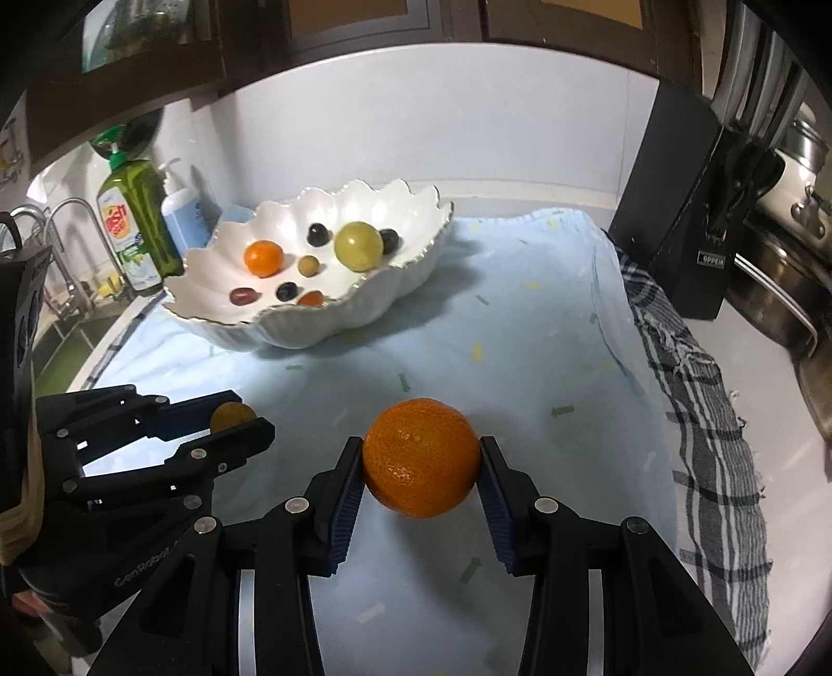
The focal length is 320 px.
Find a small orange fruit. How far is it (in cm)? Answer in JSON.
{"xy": [420, 454], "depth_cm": 9.8}
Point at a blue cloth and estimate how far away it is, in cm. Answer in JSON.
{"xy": [521, 332], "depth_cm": 23.3}
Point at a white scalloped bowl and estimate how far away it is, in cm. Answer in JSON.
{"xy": [359, 299], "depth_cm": 18.8}
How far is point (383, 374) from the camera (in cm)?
21.6
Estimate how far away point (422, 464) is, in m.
0.096
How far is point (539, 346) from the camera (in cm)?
22.2
